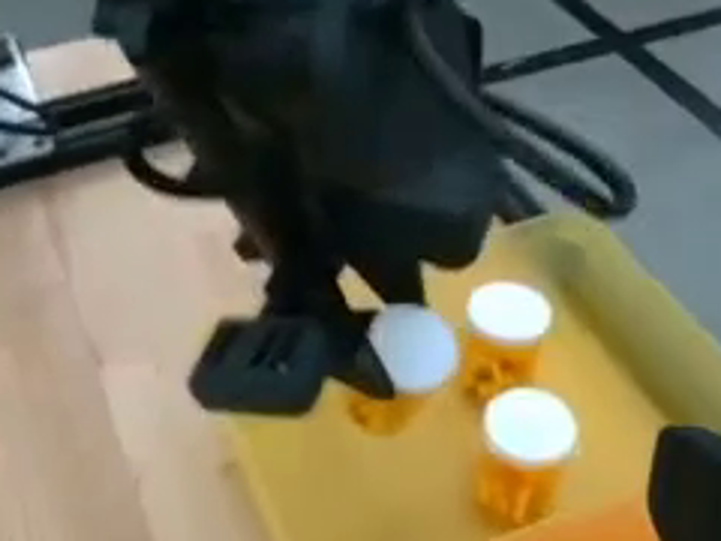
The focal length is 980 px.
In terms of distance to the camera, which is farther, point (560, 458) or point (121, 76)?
point (121, 76)

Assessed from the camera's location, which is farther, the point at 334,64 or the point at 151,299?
the point at 151,299

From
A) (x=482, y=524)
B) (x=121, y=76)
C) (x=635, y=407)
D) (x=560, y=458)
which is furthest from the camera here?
(x=121, y=76)

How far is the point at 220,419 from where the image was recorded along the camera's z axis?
0.570 m

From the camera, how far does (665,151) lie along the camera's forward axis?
84.54 inches

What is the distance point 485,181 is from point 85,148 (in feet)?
1.544

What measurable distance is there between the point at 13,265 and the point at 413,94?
0.448 meters

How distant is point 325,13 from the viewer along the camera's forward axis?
28.7 cm

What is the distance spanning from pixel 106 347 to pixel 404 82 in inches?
14.63

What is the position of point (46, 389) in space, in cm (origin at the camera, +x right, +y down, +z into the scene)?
(-19.7, 7.4, 58.3)

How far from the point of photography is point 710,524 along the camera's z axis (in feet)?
0.332

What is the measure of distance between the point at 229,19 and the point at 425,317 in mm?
202

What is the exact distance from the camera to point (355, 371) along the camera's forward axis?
426 mm

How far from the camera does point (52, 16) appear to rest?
254.5 centimetres

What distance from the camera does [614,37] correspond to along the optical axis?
2.491 metres

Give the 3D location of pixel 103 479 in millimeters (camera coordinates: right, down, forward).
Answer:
(-148, 120, 538)

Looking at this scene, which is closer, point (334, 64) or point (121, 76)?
point (334, 64)

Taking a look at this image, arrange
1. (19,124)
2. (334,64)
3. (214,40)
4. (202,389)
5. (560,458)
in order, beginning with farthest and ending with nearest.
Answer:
1. (19,124)
2. (560,458)
3. (202,389)
4. (214,40)
5. (334,64)

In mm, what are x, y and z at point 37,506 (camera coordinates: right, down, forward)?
(-183, 133, 522)

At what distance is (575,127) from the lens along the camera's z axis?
2212 mm

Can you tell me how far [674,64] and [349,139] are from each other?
2250 millimetres

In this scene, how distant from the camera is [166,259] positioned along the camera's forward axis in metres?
0.670
